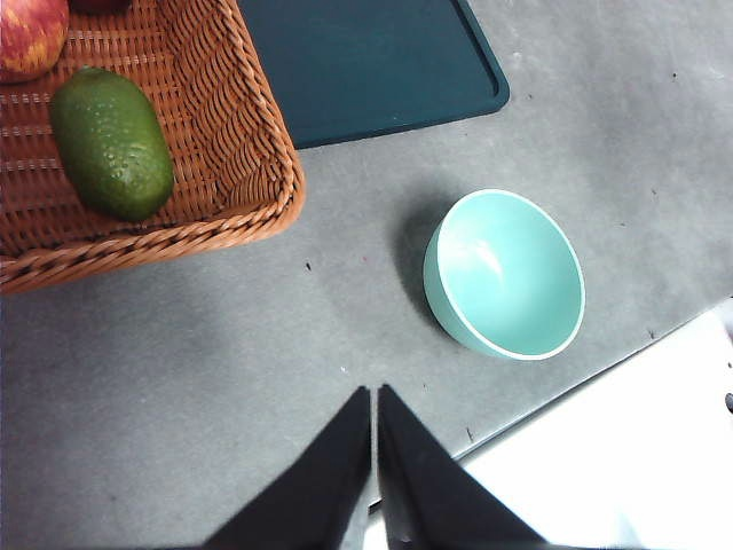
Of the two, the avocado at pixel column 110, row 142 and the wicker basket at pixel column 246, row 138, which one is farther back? wicker basket
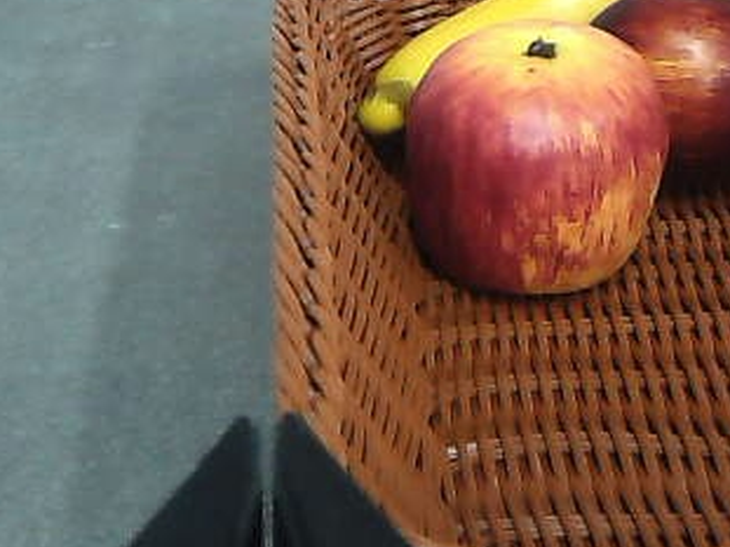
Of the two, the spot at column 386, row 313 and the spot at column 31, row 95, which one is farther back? spot at column 31, row 95
